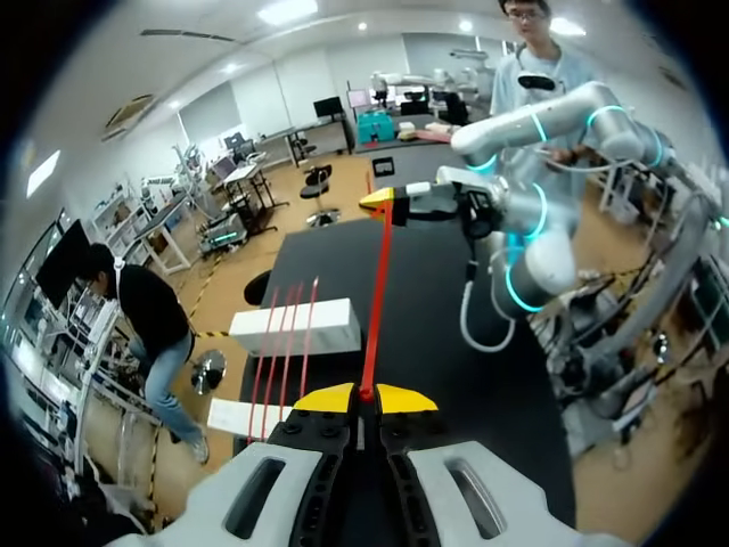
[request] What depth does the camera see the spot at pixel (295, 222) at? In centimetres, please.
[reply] Approximately 264.0 cm.
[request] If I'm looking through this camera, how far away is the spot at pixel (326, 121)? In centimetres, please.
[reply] 362.6 cm or so.
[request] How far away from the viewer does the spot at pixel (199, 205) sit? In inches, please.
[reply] That's 87.6 in.
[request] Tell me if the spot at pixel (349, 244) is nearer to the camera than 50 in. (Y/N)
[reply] Y.
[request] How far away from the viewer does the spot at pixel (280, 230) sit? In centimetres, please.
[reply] The depth is 257.7 cm.
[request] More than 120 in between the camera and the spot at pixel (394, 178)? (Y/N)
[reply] N.
